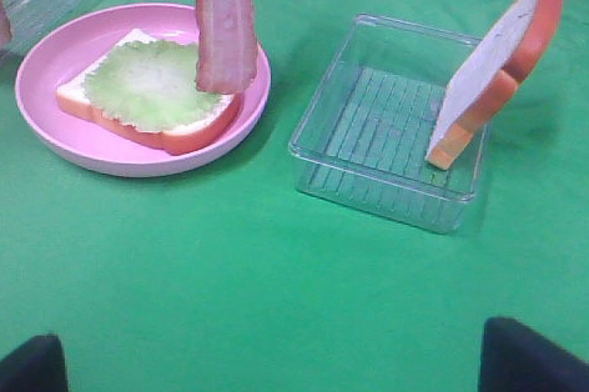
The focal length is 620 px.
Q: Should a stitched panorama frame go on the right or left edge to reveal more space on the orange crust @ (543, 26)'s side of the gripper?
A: Right
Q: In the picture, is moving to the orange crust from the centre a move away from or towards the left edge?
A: Away from
